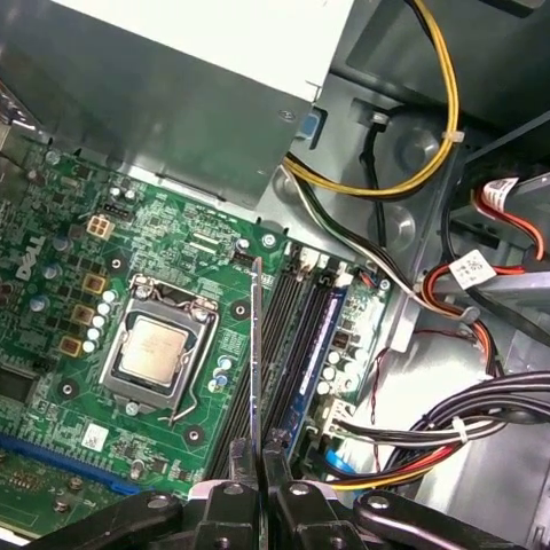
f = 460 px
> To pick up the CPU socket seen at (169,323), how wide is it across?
roughly 5.0 cm
